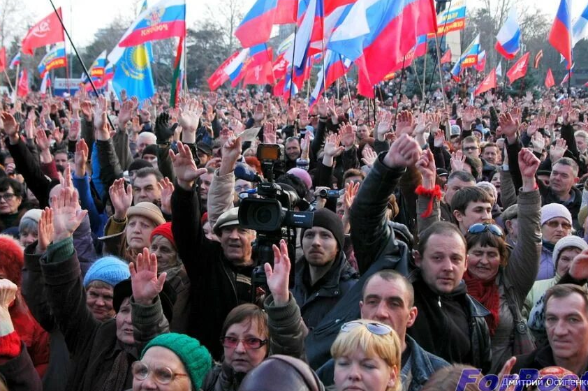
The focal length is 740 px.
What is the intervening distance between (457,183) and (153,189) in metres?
2.29

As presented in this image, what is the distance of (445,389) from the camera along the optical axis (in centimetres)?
226

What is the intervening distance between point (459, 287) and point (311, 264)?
32.0 inches

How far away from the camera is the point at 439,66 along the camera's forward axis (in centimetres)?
853

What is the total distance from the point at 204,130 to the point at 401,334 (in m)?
7.05

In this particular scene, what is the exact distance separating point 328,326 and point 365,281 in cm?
26

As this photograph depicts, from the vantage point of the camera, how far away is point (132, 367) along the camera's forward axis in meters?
2.84

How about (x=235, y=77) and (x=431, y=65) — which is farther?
(x=431, y=65)

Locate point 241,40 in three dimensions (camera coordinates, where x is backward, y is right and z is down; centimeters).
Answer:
(-1109, -78, -233)

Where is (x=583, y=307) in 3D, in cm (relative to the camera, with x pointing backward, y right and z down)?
(-295, 115, 45)

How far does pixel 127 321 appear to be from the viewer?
3.20 metres

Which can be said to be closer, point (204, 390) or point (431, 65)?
point (204, 390)

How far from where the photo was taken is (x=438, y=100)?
2730 centimetres

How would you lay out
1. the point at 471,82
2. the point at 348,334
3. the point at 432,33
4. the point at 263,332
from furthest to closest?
1. the point at 471,82
2. the point at 432,33
3. the point at 263,332
4. the point at 348,334

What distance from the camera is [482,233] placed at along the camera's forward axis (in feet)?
12.7

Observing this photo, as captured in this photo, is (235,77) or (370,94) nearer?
(370,94)

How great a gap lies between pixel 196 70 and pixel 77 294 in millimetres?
58115

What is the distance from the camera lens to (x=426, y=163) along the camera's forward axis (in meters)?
3.91

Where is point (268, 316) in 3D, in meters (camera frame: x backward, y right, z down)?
(-2.88, -0.10, 0.47)

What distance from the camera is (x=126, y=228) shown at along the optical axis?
455 centimetres

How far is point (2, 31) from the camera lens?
3850cm

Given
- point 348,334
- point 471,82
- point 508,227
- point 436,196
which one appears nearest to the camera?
point 348,334

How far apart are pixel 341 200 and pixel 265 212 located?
2.28 metres
